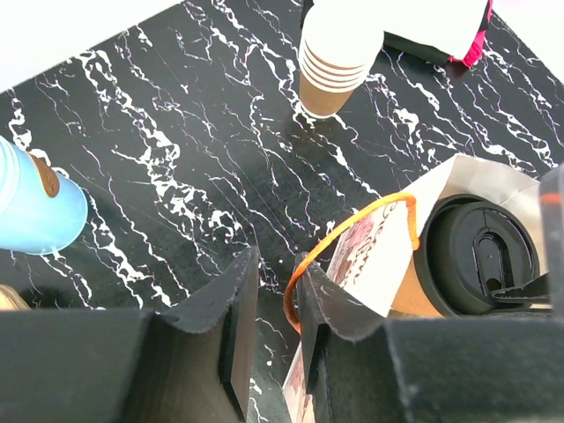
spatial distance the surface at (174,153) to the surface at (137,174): 5.6 centimeters
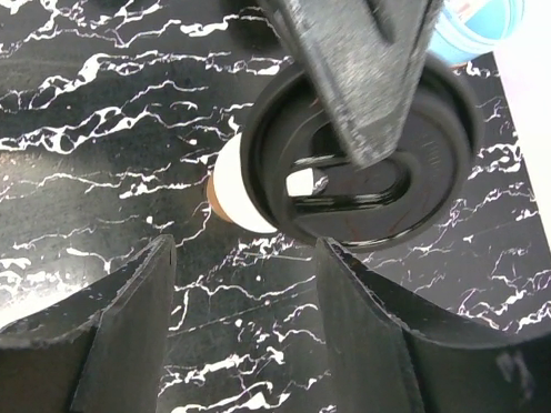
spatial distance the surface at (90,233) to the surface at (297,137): 31.6 centimeters
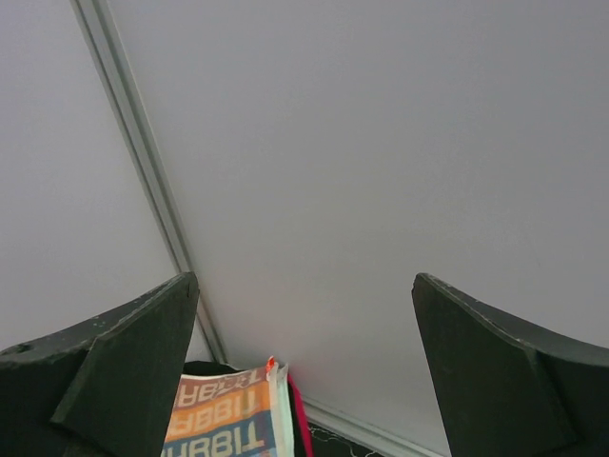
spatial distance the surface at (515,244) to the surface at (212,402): 57.9 centimeters
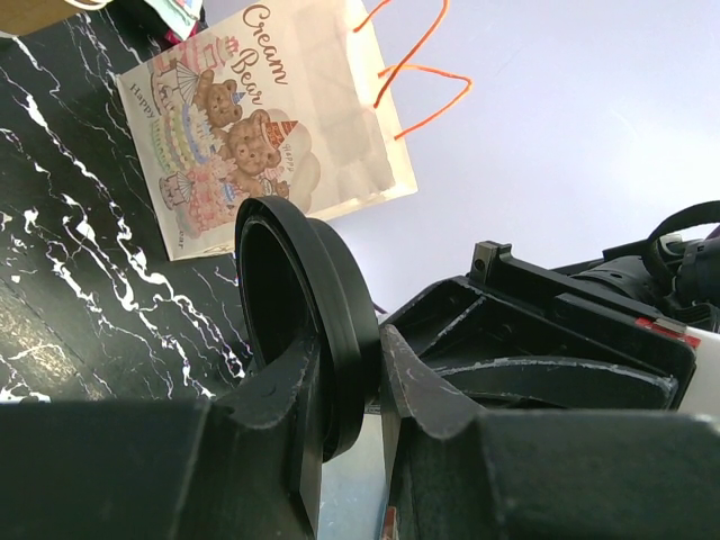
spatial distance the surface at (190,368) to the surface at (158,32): 41.9 centimeters
